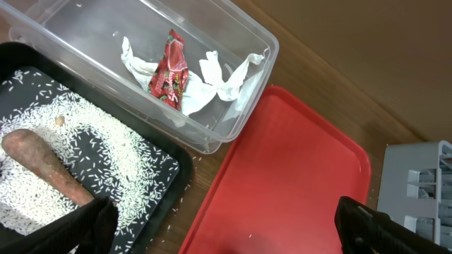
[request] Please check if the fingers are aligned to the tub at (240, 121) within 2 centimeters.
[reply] no
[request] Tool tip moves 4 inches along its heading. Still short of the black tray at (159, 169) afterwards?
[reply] yes
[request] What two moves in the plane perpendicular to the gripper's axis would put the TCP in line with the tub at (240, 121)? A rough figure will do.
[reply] right by 2 centimeters; down by 5 centimeters
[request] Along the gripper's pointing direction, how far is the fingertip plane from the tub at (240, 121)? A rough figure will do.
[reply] 19 centimeters
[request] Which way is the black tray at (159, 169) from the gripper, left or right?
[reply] left
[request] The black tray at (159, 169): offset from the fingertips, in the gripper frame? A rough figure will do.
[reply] left by 10 centimeters; down by 13 centimeters; forward by 20 centimeters
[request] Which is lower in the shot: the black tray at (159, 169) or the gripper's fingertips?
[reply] the gripper's fingertips
